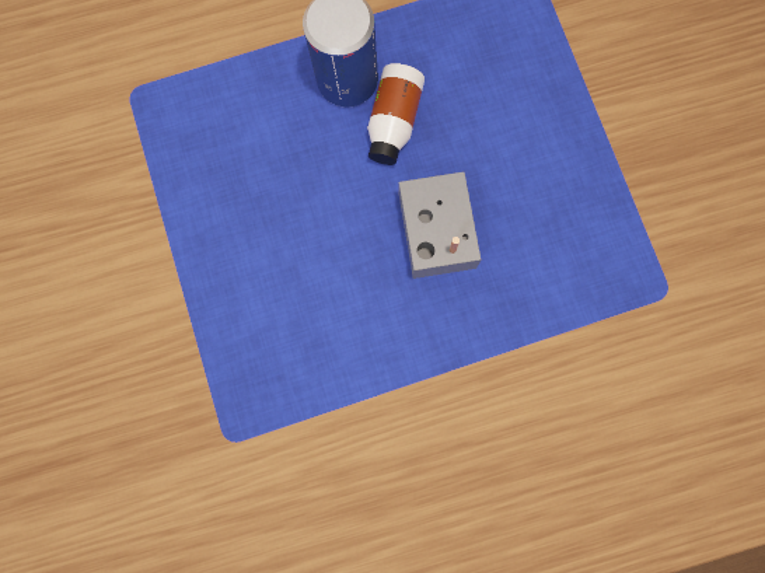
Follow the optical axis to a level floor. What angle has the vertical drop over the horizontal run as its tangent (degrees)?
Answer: 80°
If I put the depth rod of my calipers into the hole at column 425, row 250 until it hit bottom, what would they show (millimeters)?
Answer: 28 mm
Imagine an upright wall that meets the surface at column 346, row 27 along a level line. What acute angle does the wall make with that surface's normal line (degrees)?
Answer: 0°
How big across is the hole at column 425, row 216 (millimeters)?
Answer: 14 mm
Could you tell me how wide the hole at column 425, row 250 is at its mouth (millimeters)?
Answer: 18 mm
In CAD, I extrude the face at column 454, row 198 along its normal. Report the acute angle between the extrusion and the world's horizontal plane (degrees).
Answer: 90°
